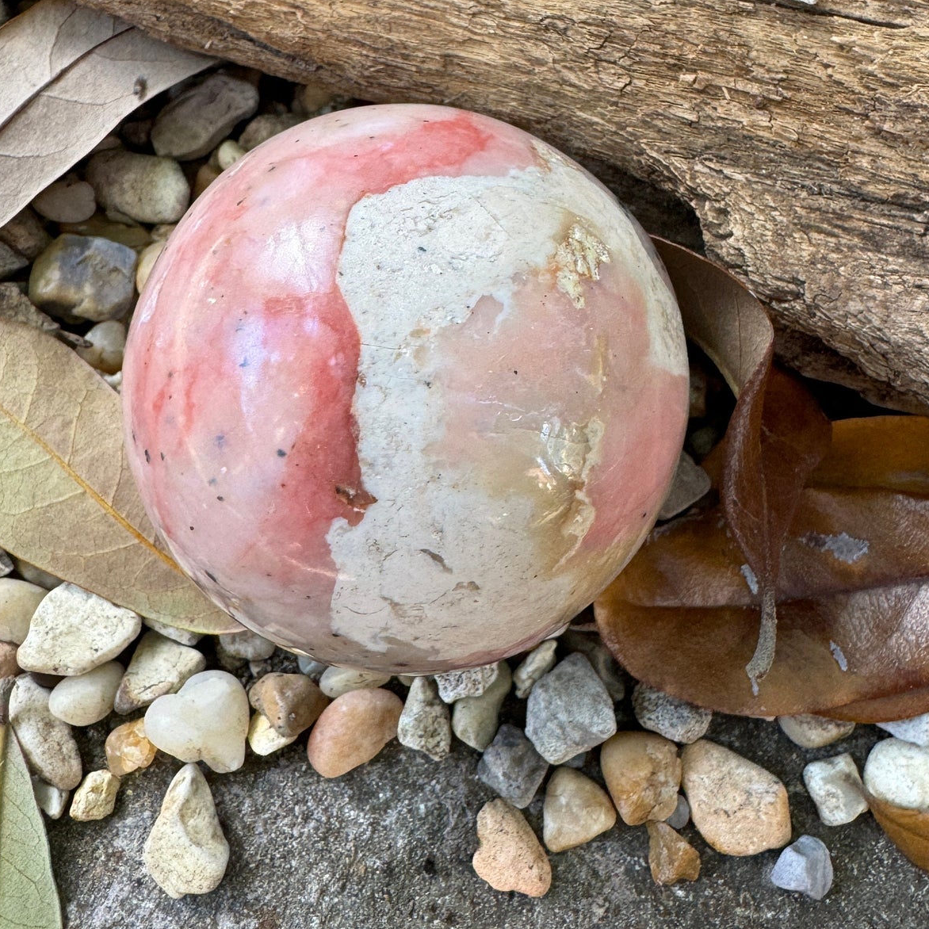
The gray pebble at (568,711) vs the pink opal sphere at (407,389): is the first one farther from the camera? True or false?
true
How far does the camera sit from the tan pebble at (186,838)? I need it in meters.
0.182 m, roughly.
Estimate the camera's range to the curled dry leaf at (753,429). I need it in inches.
The camera is 6.6 in from the curled dry leaf at (753,429).
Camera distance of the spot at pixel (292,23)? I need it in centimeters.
About 17.9 cm from the camera.
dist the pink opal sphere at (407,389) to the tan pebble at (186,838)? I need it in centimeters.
It comes to 7.4 cm.
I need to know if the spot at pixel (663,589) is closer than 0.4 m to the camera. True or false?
true
